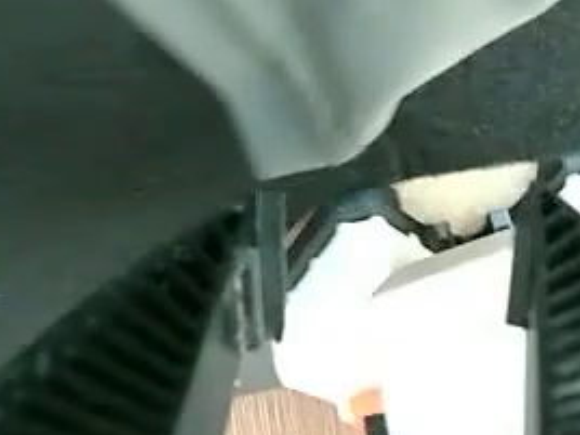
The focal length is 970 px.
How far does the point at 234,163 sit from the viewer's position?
20.2cm

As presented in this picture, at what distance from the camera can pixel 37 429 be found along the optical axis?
92 mm

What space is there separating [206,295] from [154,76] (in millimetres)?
83

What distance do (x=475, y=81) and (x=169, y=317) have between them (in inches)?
4.19

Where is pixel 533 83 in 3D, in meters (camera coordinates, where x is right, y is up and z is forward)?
(0.050, 0.027, 0.195)

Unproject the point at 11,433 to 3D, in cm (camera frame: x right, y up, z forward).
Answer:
(-2.4, -1.8, 9.1)

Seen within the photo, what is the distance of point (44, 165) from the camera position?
19.9 centimetres

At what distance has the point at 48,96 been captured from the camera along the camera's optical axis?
0.187m

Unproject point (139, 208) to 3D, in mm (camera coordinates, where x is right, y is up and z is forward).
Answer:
(-31, 2, 208)

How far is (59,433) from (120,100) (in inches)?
4.19

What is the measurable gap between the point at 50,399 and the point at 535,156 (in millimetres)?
139

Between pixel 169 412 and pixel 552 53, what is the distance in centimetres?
12.5

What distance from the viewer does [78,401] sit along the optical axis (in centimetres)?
9.5

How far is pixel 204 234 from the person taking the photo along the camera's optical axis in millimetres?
124

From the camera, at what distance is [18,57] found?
18.1 centimetres

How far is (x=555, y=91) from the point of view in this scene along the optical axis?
197 mm

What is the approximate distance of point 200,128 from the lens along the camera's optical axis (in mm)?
195
